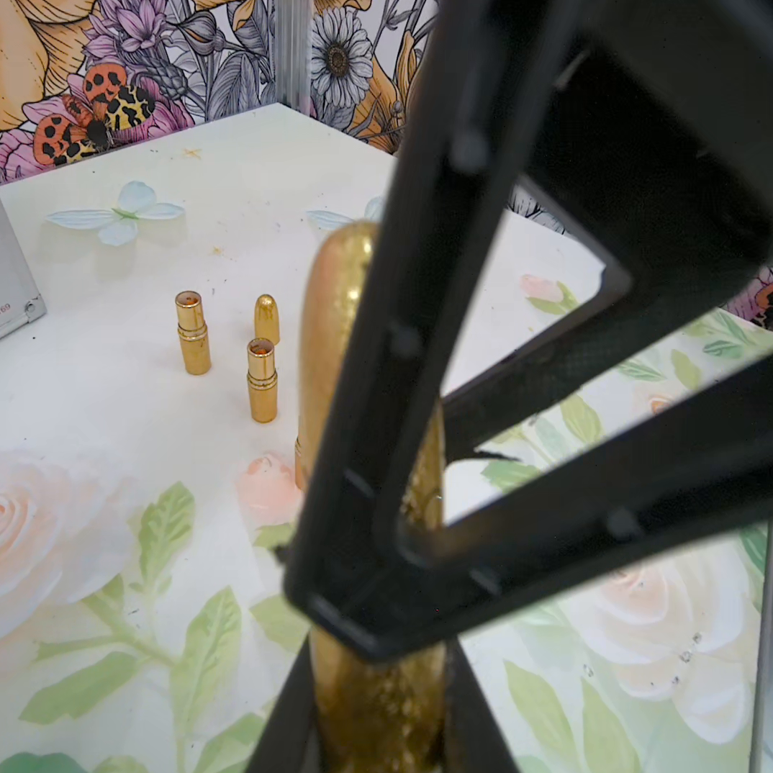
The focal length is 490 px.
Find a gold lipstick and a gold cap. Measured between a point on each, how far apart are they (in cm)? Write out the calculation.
Gold lipstick: pixel (194, 345), depth ≈ 34.2 cm
Gold cap: pixel (266, 309), depth ≈ 37.0 cm
Gap across the image ≈ 5.2 cm
Depth gap = 37.0 - 34.2 = 2.8 cm
Total distance = sqrt(gap across the image^2 + depth gap^2) = sqrt(5.2^2 + 2.8^2) = 5.9 cm
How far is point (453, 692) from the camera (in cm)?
6.8
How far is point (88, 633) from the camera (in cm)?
24.1
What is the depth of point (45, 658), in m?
0.23
